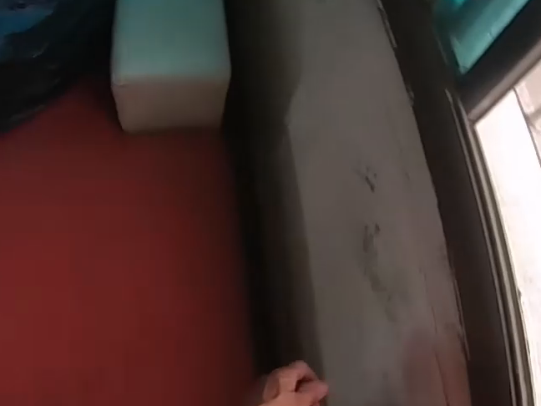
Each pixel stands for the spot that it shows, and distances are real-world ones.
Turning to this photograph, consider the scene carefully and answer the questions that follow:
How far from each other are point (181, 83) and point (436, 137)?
20.80 inches

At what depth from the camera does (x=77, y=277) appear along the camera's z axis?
0.944 metres

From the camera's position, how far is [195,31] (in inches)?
36.76

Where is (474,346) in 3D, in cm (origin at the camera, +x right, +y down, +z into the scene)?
(20.5, 13.4, 47.3)

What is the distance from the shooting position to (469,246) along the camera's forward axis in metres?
0.489

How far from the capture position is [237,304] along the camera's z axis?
1015 mm

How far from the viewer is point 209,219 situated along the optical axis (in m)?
1.053

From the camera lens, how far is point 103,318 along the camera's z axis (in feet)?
3.021

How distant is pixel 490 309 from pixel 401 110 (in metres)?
0.283

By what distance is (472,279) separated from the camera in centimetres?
48.3

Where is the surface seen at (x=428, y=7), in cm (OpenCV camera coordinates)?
(18.4, -23.8, 56.3)

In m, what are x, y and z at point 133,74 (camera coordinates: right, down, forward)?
(-0.240, -0.240, 0.897)

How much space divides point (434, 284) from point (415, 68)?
0.253 metres

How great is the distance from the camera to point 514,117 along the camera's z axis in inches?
26.37

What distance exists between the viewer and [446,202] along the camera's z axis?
0.533 meters
